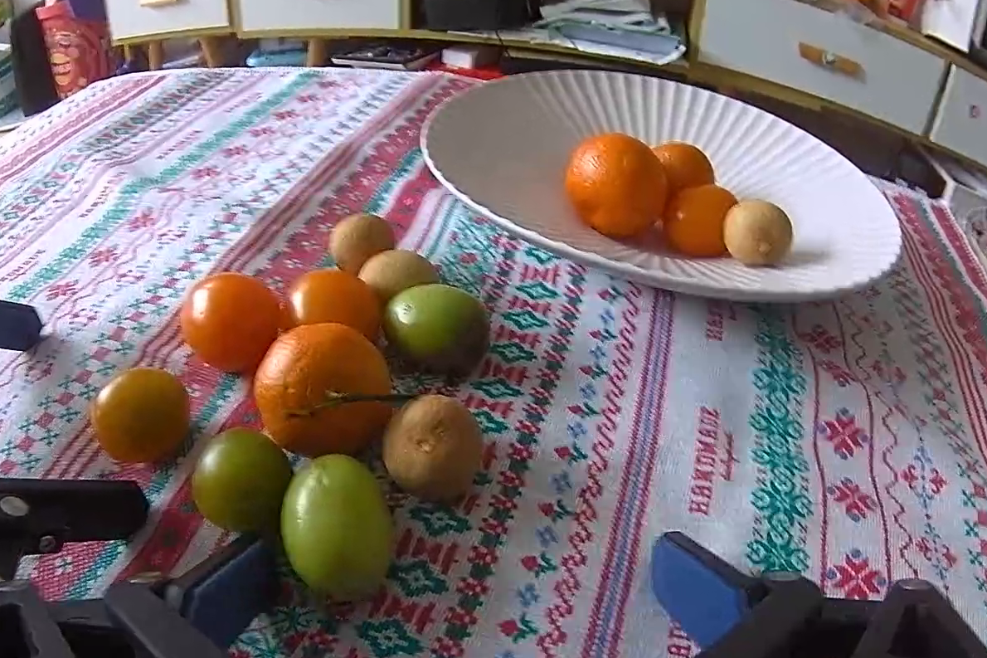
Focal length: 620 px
> If you covered the left half of this photo with your hand, would most of the green fruit located at 337,527 still be visible?
A. no
B. yes
A. no
> Does `assert z(the big orange located at 614,175) >= z(the small brown round fruit located at 434,437)` pass, with z the distance along the camera's optical axis?
A. no
B. yes
B. yes
> A vertical partition drawn in the image halfway between the small brown round fruit located at 434,437 and the big orange located at 614,175 splits the picture in two. Which part holds the big orange located at 614,175: right or left?
A. left
B. right
B. right
> If both were the same real size, which would look bigger in the photo: the small brown round fruit located at 434,437 or the big orange located at 614,175?
A. the small brown round fruit
B. the big orange
A. the small brown round fruit
> If you sort the green fruit located at 337,527 and the big orange located at 614,175 by negative x ascending, which is at index 0, the green fruit located at 337,527 or the big orange located at 614,175?
A. the big orange
B. the green fruit
A. the big orange
